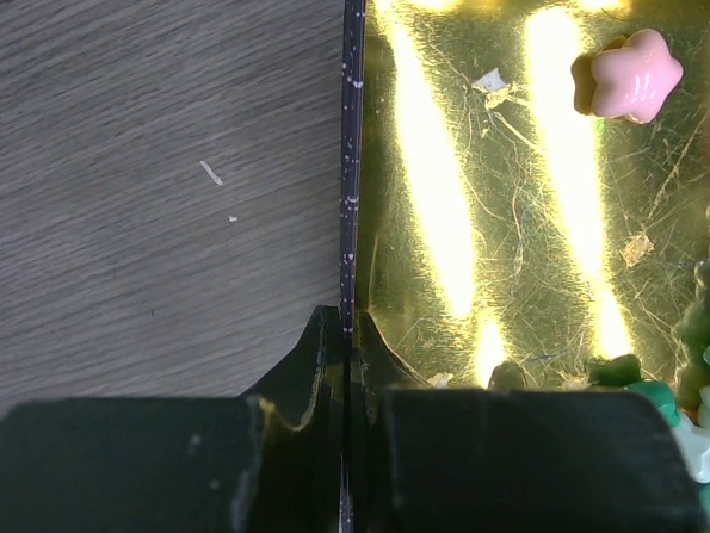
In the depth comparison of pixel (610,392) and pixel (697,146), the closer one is pixel (610,392).
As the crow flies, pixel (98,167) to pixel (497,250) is 14.8 centimetres.
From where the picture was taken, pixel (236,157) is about 16.6 centimetres away.
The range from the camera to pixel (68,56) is 15.9 centimetres.
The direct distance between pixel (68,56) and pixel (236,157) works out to 6.6 centimetres.
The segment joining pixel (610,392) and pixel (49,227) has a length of 19.5 centimetres.
